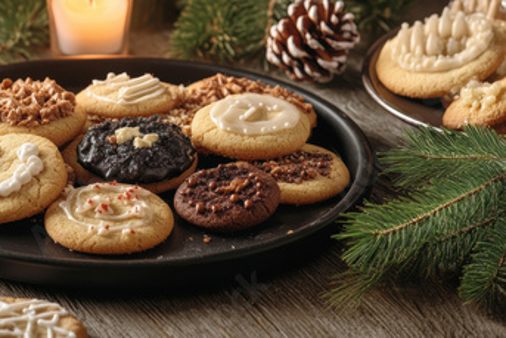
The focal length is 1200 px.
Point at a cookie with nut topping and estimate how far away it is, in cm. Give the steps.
Position in the image: (133, 154)
Opposite edges: (64, 152), (195, 155)
Apparent span = sqrt((195 - 64)^2 + (155 - 152)^2) = 131 px
Real span ≈ 7.4 cm
Depth = focal length * real span / apparent span = 1200 * 7.4 / 131 = 67.8 cm
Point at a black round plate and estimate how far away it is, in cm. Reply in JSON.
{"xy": [31, 239], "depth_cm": 63.5}
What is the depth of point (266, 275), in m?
0.62
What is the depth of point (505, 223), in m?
0.60
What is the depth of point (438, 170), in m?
0.64
